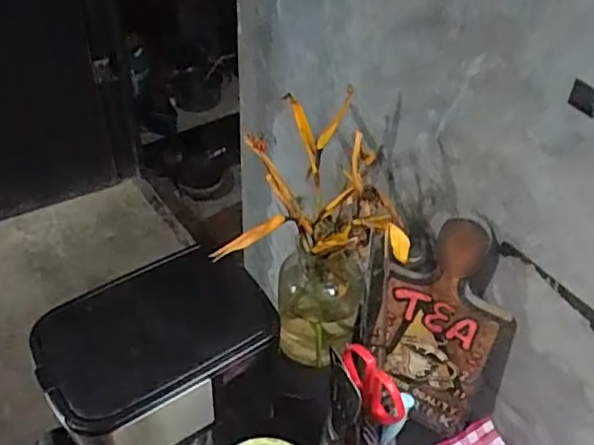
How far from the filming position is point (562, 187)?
532 millimetres

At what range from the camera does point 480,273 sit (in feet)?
2.22

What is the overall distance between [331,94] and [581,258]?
1.310 ft

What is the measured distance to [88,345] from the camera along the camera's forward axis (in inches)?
20.85

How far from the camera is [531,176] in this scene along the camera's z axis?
1.840 feet

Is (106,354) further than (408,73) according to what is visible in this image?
No

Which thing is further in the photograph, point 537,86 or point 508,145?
point 508,145

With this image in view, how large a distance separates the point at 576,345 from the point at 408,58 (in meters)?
0.33

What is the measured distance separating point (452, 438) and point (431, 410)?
4.2 centimetres

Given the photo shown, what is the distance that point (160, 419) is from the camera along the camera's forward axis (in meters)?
0.51

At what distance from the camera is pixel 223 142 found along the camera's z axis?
9.058 ft

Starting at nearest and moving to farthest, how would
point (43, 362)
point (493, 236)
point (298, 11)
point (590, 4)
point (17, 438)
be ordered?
point (590, 4) → point (43, 362) → point (493, 236) → point (298, 11) → point (17, 438)

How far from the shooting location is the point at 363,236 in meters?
0.56

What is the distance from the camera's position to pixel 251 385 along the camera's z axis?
2.602 feet

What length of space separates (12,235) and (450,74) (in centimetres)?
163.7

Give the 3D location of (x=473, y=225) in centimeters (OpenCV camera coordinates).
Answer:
(18.4, 0.3, 63.8)

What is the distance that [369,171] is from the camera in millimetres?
764

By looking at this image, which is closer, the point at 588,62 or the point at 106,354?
the point at 588,62

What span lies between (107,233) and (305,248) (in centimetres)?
131.0

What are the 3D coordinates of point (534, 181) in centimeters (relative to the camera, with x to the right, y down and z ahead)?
(21.7, -3.8, 55.9)

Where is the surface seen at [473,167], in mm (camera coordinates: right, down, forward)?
(180, -56, 623)

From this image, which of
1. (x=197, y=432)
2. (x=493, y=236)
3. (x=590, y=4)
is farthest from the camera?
(x=493, y=236)

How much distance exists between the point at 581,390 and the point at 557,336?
0.06 m
